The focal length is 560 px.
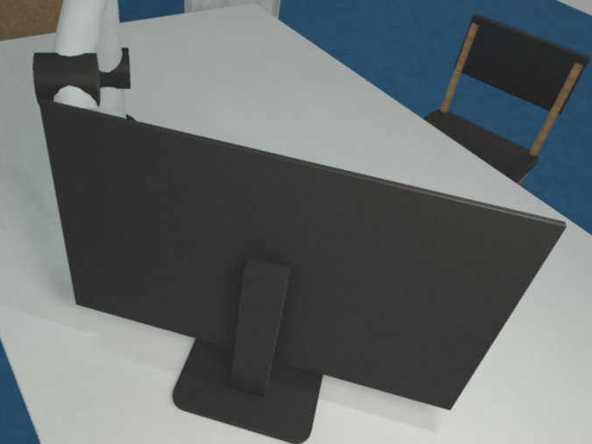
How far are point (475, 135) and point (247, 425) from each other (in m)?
1.69

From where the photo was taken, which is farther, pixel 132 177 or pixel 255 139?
pixel 255 139

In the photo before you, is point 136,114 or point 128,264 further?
point 136,114

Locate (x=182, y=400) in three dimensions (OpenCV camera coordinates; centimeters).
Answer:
(-17.2, 27.1, 84.6)

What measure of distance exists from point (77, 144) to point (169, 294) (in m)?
0.26

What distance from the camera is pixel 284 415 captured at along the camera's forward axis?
2.805 ft

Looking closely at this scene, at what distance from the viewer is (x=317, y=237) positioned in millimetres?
672

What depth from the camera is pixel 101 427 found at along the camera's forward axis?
80.5 centimetres

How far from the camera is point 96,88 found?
0.92 m

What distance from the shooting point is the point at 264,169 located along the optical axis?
62.5 centimetres

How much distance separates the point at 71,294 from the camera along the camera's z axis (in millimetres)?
973

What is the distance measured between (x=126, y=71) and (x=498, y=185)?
0.92 m

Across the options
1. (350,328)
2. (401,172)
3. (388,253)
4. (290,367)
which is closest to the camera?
(388,253)

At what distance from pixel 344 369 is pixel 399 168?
70.2cm

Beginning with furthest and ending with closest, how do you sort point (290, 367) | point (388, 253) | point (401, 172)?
point (401, 172)
point (290, 367)
point (388, 253)

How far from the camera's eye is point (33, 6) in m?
2.43

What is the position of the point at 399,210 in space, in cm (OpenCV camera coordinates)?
(11.3, -1.2, 62.3)

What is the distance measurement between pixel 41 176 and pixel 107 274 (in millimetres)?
513

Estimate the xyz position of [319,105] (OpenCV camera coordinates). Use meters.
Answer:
(0.065, -0.328, 1.586)

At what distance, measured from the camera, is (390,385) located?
2.705 ft

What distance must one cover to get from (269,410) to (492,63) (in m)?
1.70

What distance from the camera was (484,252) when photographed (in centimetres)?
63.5

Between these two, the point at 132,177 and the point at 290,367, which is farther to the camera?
the point at 290,367
